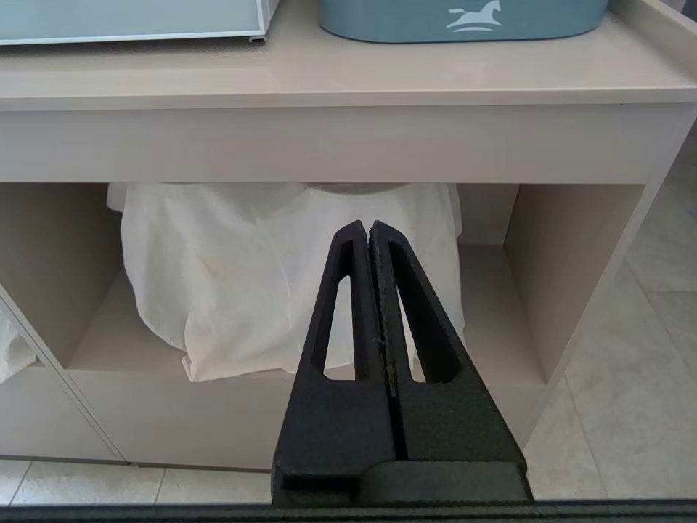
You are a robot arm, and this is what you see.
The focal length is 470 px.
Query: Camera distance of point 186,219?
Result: About 0.674 m
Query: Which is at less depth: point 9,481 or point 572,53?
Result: Point 572,53
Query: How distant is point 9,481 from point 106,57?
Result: About 1.037 m
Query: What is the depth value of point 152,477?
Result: About 1.033 m
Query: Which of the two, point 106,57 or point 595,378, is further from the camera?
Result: Point 595,378
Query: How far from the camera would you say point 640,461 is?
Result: About 1.081 m
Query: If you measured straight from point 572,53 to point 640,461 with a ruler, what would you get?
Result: About 0.997 m
